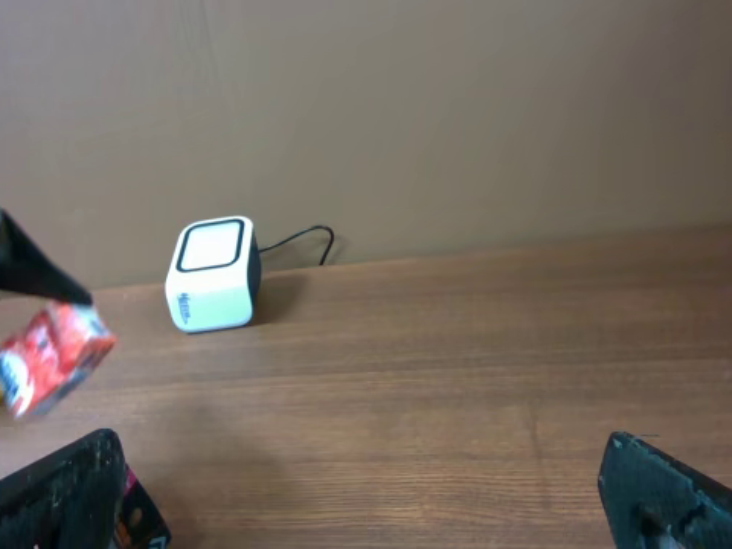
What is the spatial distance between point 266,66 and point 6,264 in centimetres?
38.6

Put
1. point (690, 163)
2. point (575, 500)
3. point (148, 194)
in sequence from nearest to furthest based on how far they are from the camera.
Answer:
point (575, 500)
point (690, 163)
point (148, 194)

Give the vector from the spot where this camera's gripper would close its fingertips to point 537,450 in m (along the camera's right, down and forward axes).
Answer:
(0.115, 0.082, 0.233)

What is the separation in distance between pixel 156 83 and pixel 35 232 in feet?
0.934

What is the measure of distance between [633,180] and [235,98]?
48.2 cm

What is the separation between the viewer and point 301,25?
54.4cm

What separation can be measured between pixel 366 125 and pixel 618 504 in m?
0.542

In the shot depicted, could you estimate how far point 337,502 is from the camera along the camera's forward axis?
1.029ft

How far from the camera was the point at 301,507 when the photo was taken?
31.4 centimetres

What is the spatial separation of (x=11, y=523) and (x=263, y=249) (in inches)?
23.75

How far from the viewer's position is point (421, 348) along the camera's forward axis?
45.1 centimetres

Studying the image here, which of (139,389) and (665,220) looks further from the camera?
(665,220)

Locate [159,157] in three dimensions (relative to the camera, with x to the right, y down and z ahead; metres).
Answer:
(-0.261, -0.147, 0.620)

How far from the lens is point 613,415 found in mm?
346

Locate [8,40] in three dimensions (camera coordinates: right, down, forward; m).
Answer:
(-0.421, -0.276, 0.573)

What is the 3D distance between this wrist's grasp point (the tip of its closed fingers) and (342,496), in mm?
247

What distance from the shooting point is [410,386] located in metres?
0.406

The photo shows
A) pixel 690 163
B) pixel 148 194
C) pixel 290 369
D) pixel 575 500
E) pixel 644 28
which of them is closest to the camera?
pixel 575 500

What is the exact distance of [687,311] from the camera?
1.454 ft

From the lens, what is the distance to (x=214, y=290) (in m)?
0.515

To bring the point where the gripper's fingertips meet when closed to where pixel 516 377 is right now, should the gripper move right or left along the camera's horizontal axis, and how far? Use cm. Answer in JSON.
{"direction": "right", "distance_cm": 12.1}

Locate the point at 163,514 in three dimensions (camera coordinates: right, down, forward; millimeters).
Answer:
(-133, 158, 323)

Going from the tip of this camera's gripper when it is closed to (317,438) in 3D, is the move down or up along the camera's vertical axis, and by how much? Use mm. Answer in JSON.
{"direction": "down", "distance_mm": 87}

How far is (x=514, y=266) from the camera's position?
57.1 centimetres

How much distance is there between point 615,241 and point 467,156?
20.3cm

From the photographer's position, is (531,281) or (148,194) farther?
(148,194)

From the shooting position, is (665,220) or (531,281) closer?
(531,281)
